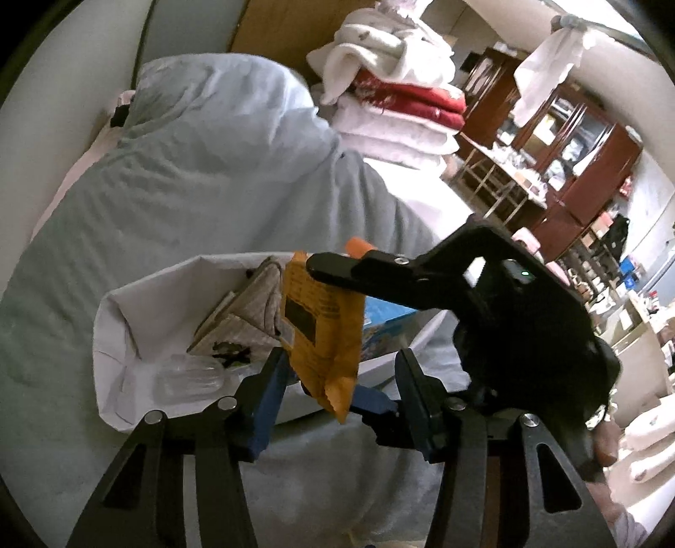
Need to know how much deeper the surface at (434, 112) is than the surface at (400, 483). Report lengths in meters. 0.640 m more distance.
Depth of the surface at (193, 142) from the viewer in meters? I'd say 0.288 m.
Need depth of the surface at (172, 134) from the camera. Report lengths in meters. Roughly 0.271 m from the viewpoint.
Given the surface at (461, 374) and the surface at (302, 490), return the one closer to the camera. Pretty sure it's the surface at (302, 490).
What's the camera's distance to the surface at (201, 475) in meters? The camera is 0.046 m from the surface at (201, 475).
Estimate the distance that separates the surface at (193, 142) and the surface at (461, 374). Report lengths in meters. Approximately 0.462 m.
